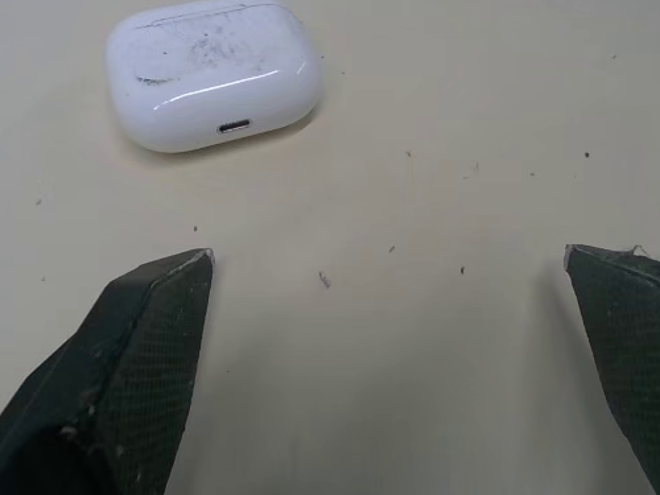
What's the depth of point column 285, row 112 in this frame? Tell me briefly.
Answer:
About 12.1 cm.
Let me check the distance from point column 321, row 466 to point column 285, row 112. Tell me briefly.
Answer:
Approximately 7.6 cm.
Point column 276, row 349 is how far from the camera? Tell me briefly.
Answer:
Close to 10.2 cm.
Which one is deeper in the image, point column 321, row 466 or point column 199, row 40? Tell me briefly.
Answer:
I think point column 199, row 40.
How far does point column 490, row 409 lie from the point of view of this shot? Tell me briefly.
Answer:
Looks like 9.7 cm.
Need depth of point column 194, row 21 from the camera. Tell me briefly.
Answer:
The camera is 12.5 cm from point column 194, row 21.
